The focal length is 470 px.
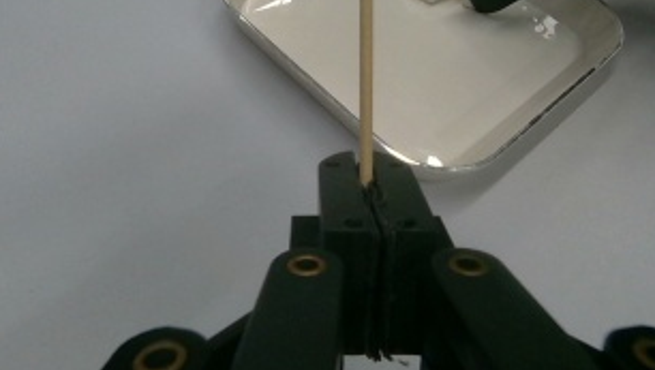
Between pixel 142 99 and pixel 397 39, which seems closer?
pixel 142 99

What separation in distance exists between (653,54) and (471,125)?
119 millimetres

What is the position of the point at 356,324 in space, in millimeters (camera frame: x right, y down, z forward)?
(5, 24, 80)

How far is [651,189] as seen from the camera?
19.4cm

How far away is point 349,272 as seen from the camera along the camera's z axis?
79 millimetres

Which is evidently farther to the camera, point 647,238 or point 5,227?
point 647,238

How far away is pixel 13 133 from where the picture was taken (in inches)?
6.91

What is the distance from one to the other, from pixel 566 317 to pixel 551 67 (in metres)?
0.121

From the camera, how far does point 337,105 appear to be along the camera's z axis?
17.6 centimetres

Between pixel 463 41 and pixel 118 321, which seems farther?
pixel 463 41

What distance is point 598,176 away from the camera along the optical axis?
19.4 cm

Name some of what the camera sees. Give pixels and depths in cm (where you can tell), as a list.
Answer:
- thin wooden skewer [367,37]
- tray [287,26]: 22.0 cm

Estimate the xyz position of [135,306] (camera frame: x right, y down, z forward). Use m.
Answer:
(-0.061, 0.039, 0.147)

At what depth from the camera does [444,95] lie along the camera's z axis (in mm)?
207

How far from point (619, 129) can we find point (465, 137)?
7.4cm

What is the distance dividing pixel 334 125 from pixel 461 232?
2.59 inches

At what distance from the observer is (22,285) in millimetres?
147

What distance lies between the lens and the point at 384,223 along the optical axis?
8.2cm
